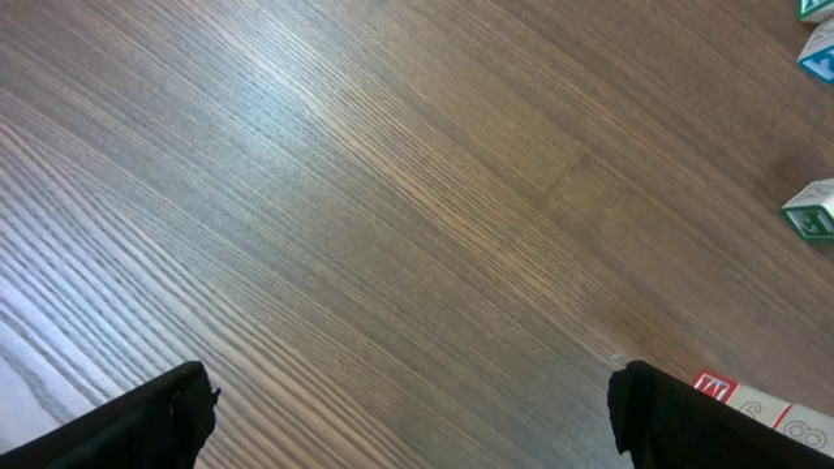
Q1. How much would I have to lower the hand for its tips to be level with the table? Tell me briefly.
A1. The tips are 177 mm up.

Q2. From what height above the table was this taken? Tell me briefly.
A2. The camera is at 273 mm.

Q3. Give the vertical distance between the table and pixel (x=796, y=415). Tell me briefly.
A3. Its height is 68 mm.

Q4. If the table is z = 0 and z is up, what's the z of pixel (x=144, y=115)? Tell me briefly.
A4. Its height is 0 mm.

